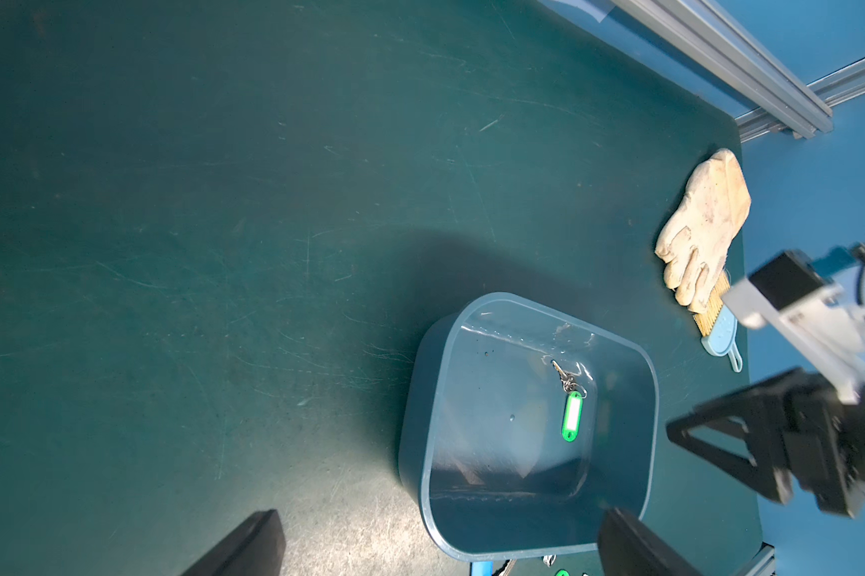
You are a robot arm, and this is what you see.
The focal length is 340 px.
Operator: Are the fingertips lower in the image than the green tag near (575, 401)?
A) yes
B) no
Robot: A
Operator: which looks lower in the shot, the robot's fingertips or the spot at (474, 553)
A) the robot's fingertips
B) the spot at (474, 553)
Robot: B
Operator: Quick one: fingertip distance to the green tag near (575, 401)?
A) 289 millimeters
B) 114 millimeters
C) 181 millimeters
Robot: A
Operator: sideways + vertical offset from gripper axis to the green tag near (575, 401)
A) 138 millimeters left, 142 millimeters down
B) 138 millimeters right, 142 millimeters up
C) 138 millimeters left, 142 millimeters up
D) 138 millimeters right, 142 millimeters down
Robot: D
